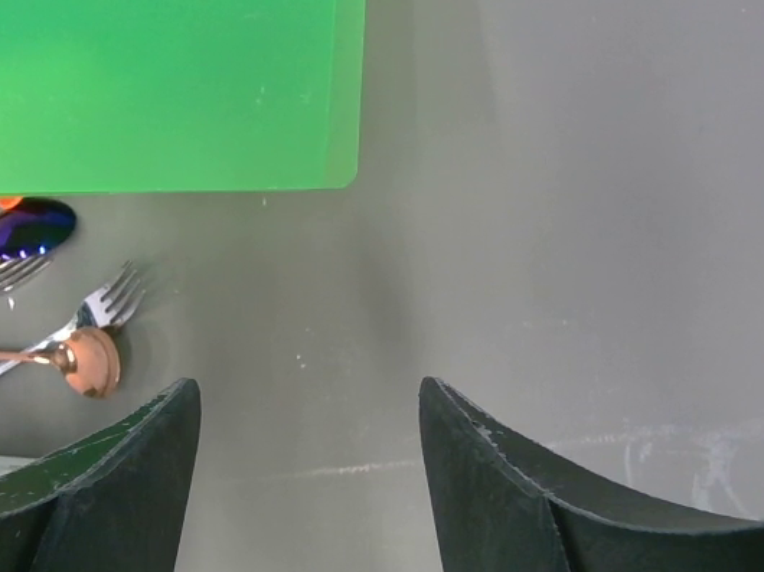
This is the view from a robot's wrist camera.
<question>Estimate the distance from the fingertips to the gold spoon located at 87,359.
Options: 8 inches | 4 inches | 29 inches | 15 inches</question>
<answer>8 inches</answer>
<question>The silver fork located at 110,307: left or right of the hand?
Options: left | right</question>
<answer>left</answer>
<question>Along the gripper's pointing direction, how far is the fingertip plane from the silver fork located at 110,307?
Options: 5 inches | 7 inches | 16 inches | 11 inches</question>
<answer>5 inches</answer>
